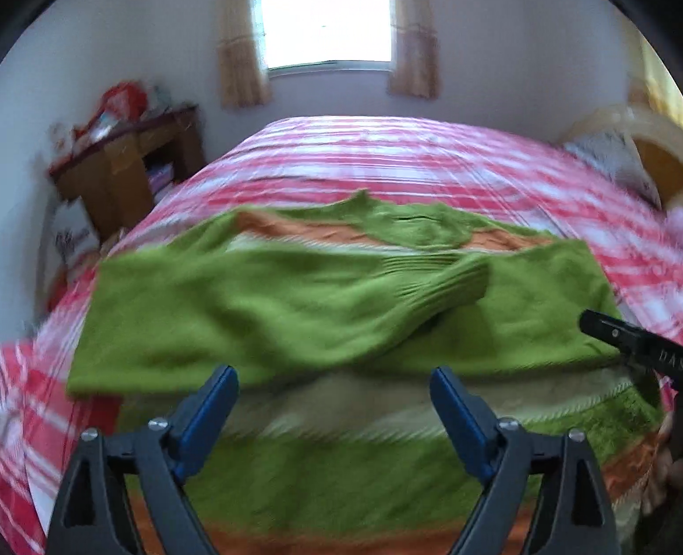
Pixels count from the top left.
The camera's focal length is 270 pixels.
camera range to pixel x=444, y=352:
13.6 centimeters
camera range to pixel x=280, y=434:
11.0 centimeters
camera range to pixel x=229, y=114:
173.9 centimeters
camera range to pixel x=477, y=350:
13.5 centimeters
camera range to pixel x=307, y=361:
13.4 centimeters
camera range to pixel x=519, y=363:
12.6 centimeters
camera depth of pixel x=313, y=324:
15.5 centimeters
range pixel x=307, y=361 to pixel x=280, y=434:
4.1 centimeters
